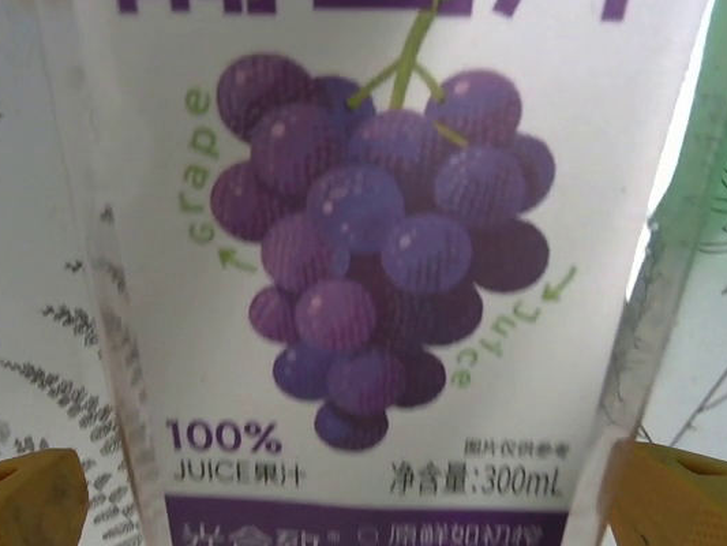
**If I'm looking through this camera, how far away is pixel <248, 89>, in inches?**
1.9

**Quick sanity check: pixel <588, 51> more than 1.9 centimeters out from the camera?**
yes

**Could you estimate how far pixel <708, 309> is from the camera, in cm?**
10.2

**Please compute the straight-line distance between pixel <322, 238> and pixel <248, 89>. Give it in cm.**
1.5

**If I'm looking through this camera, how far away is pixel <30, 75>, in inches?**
3.4

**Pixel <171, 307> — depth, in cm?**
5.6

